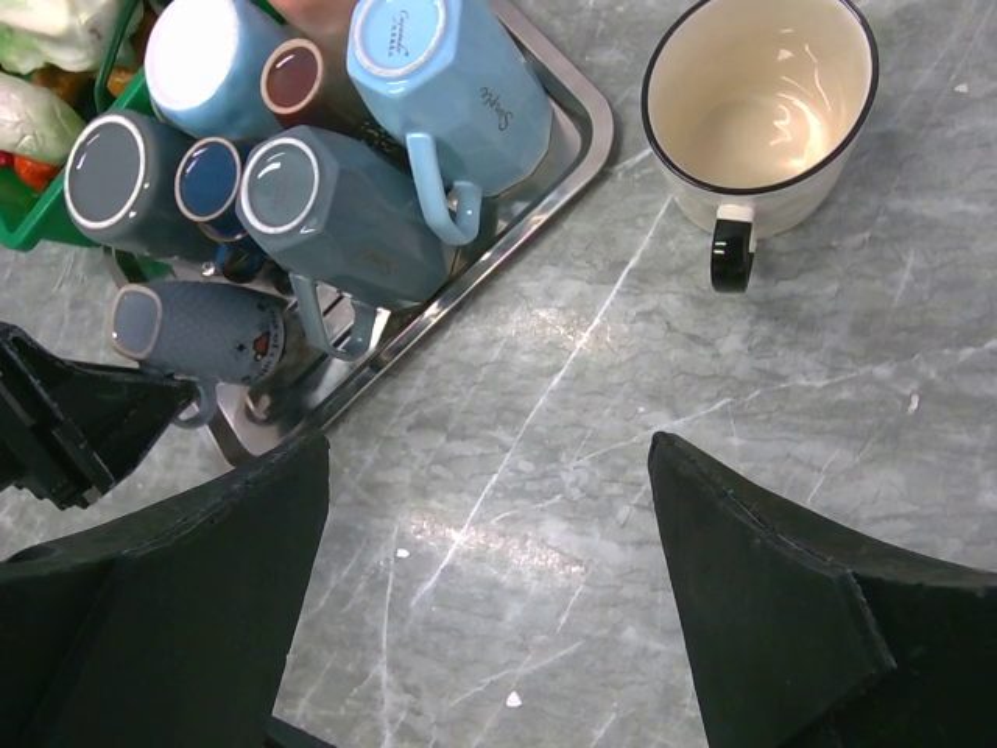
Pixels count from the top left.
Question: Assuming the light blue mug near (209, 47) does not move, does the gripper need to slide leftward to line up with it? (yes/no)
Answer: Yes

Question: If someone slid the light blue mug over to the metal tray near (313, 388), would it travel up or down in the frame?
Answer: down

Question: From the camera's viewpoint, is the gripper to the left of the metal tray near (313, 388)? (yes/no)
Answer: No

